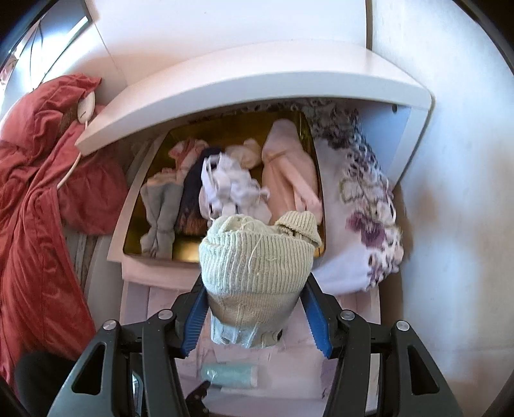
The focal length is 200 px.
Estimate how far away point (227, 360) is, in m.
0.304
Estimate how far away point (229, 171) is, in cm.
22.4
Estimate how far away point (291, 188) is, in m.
0.243
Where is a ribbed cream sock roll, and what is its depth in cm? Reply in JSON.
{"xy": [257, 257], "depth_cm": 8.7}
